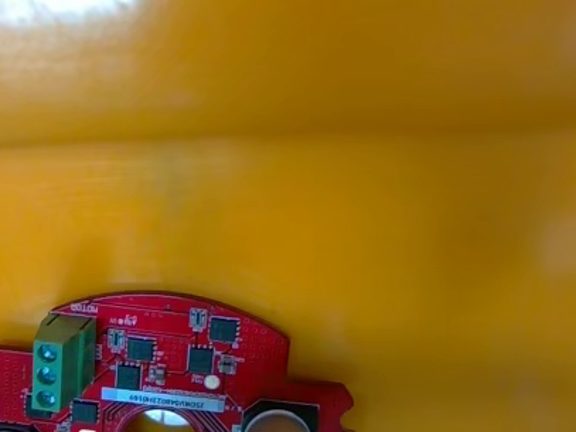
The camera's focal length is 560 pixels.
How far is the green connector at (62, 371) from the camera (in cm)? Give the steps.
True size ~ 2.0 cm
Edges: (61, 410), (65, 315)
Apparent size = sqrt((65 - 61)**2 + (410 - 315)**2) = 95 px
Distance = focal length * true size / apparent size = 560 * 2.0 / 95 = 11.8 cm
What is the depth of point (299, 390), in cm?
12.8
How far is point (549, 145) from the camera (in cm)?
11.0
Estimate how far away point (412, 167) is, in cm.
11.2
